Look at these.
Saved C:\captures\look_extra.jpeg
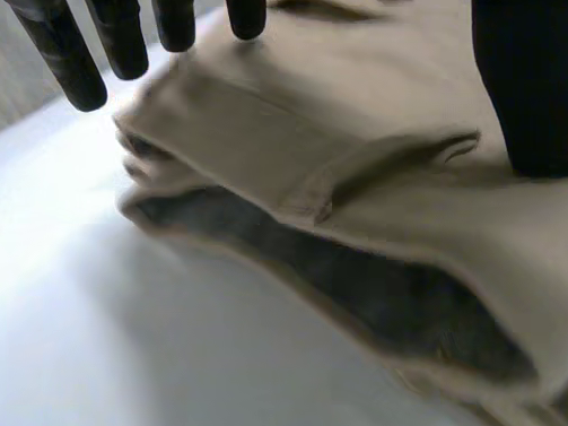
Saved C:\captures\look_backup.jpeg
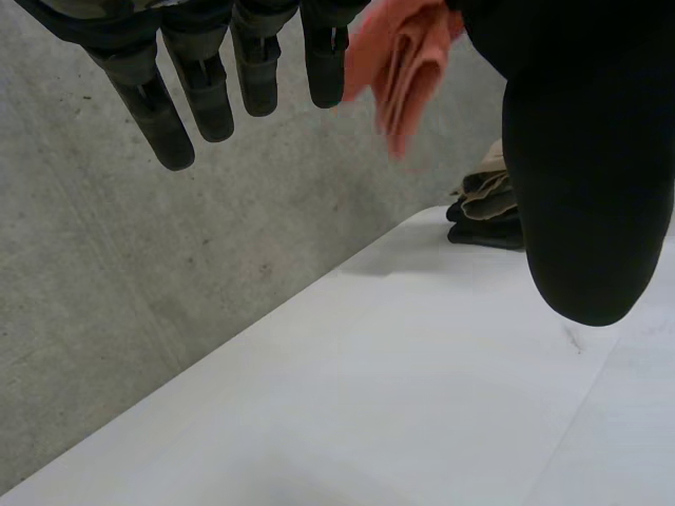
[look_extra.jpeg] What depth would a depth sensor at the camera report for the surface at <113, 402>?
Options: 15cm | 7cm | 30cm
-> 15cm
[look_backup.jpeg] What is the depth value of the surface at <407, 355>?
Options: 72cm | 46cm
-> 46cm
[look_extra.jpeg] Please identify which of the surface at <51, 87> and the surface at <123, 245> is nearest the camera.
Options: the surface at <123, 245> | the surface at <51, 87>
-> the surface at <123, 245>
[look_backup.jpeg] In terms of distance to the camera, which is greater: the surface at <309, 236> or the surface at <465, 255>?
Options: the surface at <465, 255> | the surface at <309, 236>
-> the surface at <309, 236>
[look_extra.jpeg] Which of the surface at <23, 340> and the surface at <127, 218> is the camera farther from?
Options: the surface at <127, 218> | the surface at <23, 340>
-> the surface at <127, 218>
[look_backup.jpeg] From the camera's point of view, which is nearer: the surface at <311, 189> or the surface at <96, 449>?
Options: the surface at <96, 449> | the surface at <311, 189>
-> the surface at <96, 449>
